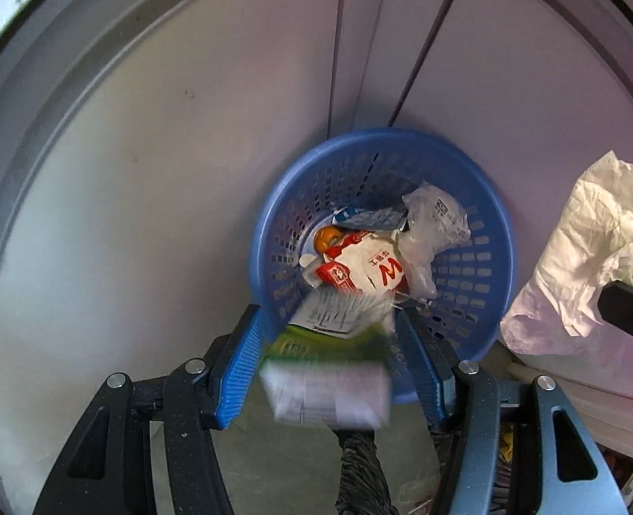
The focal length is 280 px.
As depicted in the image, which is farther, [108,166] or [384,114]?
[384,114]

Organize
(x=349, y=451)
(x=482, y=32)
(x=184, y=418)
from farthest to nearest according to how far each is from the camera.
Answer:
(x=349, y=451)
(x=482, y=32)
(x=184, y=418)

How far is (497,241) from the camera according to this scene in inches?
9.51

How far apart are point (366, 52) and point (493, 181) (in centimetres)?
16.6

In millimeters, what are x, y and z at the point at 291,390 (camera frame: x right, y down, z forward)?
(-10, 52, 101)

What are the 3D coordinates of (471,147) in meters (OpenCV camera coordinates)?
(0.138, -0.097, 0.212)

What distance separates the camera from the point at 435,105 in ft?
0.652

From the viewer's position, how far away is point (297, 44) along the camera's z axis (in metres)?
0.117

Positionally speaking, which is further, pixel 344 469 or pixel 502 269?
pixel 344 469

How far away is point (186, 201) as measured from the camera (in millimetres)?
143

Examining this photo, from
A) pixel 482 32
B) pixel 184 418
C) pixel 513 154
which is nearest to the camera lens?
pixel 184 418

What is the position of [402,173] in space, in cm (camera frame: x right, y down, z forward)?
(9.5, -9.2, 29.1)

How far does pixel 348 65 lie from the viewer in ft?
0.606

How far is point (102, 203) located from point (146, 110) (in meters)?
0.040

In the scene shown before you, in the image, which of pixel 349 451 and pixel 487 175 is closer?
pixel 487 175

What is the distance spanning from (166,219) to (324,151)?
5.52 inches

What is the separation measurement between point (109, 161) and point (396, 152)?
244 millimetres

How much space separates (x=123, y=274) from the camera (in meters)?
0.127

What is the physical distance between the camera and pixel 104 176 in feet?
0.257

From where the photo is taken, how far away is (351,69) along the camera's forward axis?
0.194m

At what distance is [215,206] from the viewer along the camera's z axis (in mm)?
180

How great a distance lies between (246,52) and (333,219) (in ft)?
1.033
